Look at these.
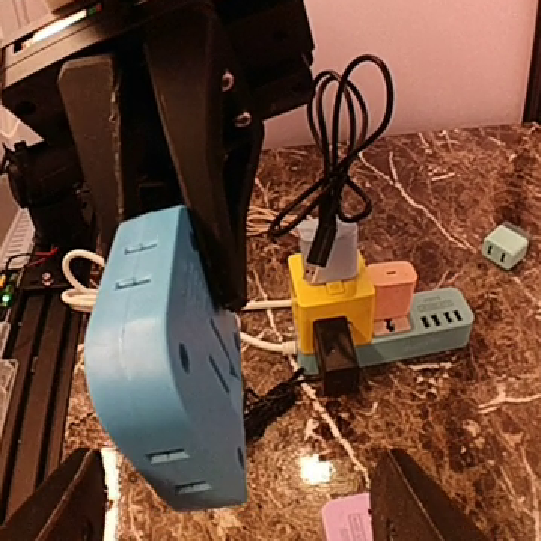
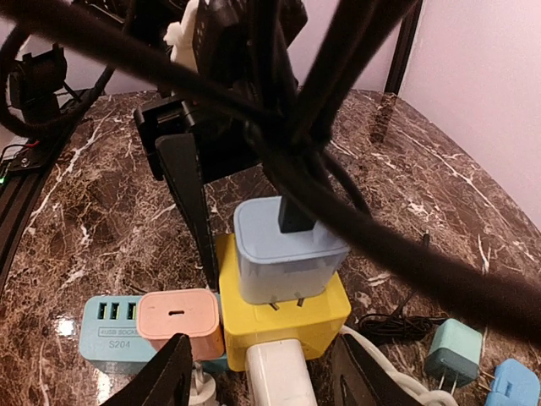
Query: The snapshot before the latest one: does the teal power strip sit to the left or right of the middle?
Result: Right.
